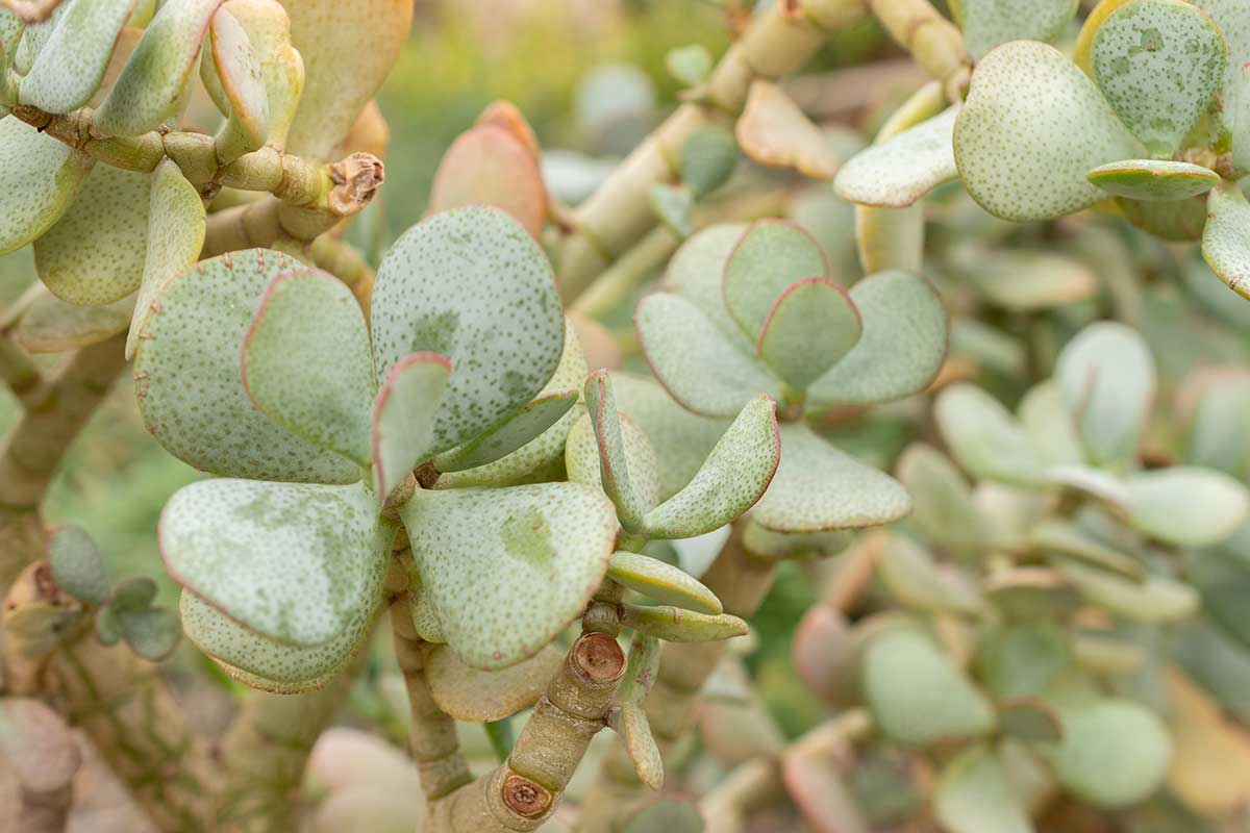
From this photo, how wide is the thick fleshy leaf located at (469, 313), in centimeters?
My estimate is 4.3 centimeters.
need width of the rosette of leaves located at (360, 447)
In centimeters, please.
Just about 9.5 centimeters.
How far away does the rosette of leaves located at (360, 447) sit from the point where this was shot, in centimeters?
It's roughly 42.9 centimeters from the lens.
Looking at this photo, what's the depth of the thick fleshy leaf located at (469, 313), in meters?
Around 0.422 meters.
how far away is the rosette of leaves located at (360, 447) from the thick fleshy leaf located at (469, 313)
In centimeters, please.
Roughly 4.1 centimeters.
